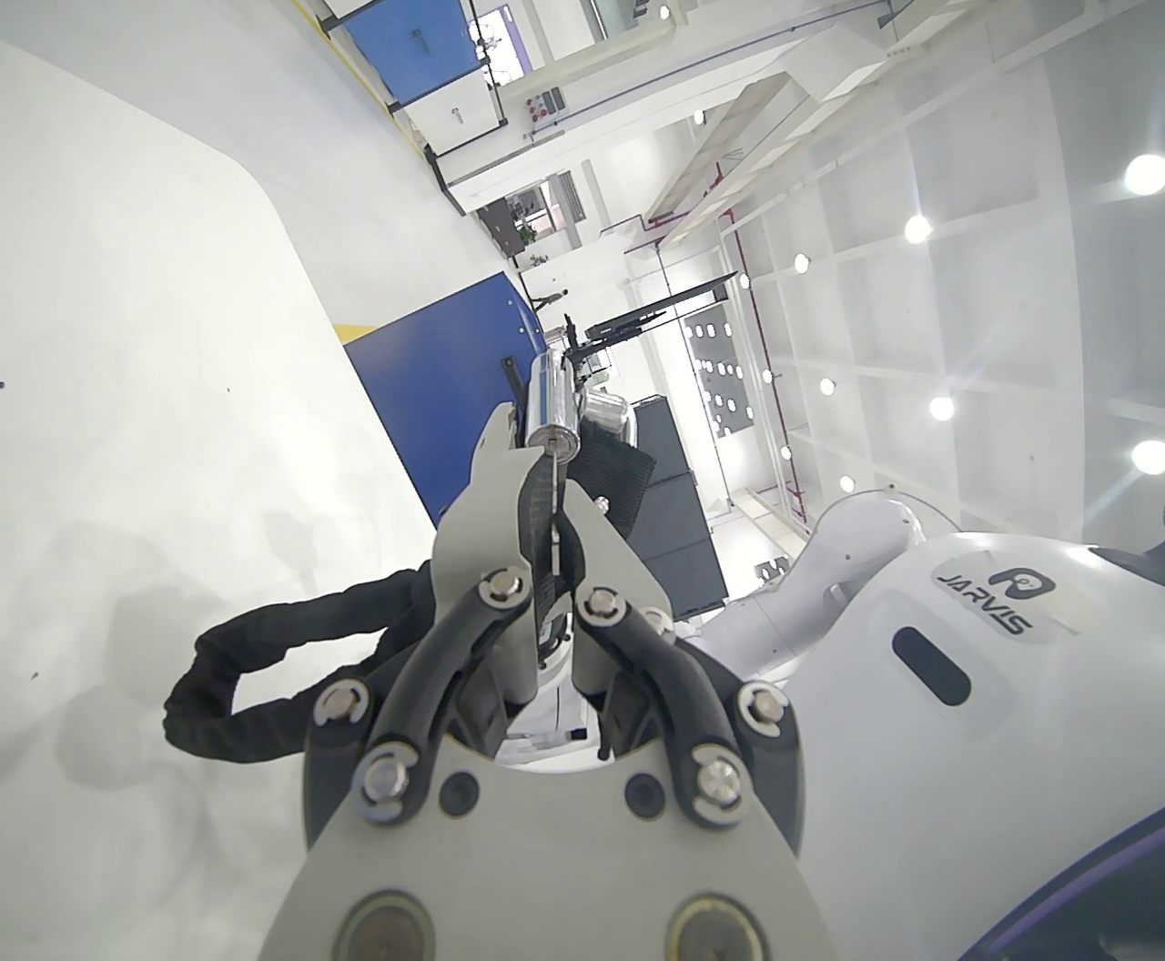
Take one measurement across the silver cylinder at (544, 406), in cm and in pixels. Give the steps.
Actual size ≈ 1.7 cm
Edge pixels: (527, 406), (576, 406)
Apparent size = 576 - 527 = 49 px
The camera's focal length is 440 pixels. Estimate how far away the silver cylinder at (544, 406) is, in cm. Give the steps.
Distance = focal length · actual size / apparent size = 440 · 1.7 / 49 = 15.3 cm
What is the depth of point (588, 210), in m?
6.511
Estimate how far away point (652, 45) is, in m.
4.000
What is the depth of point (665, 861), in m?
0.052
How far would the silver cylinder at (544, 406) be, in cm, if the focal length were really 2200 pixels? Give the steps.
Distance = focal length · actual size / apparent size = 2200 · 1.7 / 49 = 76.3 cm
